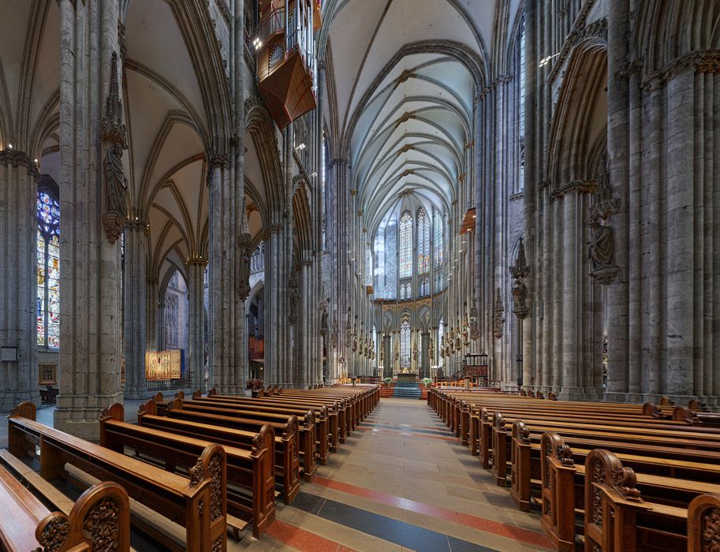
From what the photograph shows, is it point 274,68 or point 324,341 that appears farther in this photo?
point 324,341

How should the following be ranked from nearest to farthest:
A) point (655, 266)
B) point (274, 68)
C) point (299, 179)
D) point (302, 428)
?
point (302, 428)
point (655, 266)
point (274, 68)
point (299, 179)

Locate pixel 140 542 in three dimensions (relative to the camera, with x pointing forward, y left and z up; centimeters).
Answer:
(285, 172, -209)

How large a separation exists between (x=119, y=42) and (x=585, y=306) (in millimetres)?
13975

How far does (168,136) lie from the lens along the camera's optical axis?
16297 millimetres

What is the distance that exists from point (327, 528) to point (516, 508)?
2.11 m

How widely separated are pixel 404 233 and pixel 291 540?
4760 centimetres

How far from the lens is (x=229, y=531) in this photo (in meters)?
3.35

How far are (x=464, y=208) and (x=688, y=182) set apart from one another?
2549 centimetres

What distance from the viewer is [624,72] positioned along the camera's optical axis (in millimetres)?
8023

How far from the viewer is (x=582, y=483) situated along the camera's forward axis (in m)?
3.21

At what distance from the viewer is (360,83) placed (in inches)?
1040

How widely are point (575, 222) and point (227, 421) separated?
12.0m

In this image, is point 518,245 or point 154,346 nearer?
point 518,245

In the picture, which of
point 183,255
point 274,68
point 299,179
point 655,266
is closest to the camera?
point 655,266

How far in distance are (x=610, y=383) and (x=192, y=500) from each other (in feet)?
29.1

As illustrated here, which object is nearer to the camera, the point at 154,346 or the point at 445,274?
the point at 154,346

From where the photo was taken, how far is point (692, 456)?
296 centimetres

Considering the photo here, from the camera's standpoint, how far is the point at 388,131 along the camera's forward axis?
1391 inches

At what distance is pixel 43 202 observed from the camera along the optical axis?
1931cm

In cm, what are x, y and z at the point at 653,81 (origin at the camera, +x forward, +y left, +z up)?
(752, -608, 403)

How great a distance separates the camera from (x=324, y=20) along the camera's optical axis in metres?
18.7

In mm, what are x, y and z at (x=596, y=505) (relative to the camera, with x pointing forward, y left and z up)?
(2619, -1708, -1654)
